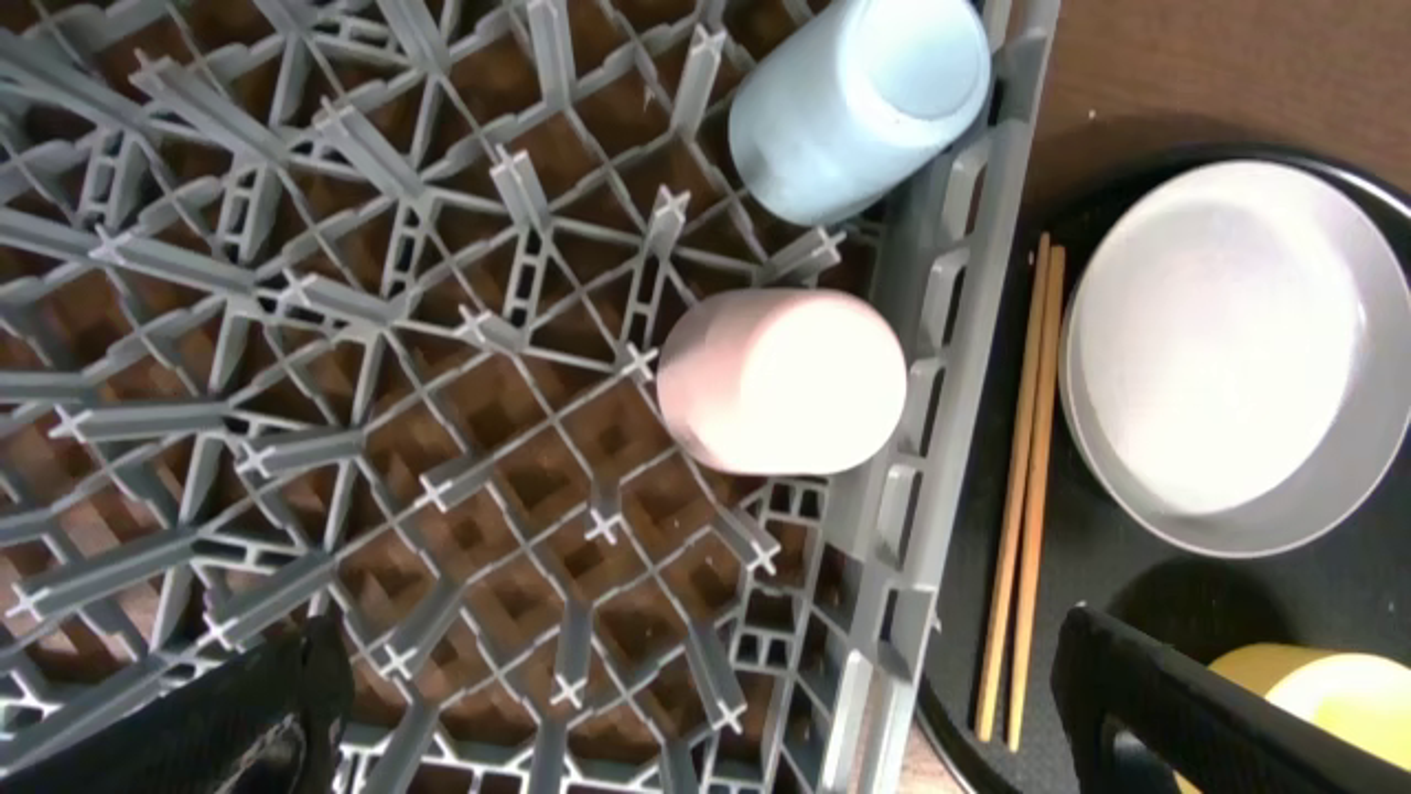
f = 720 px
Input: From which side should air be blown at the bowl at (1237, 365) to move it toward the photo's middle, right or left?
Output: right
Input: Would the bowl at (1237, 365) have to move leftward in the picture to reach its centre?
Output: yes
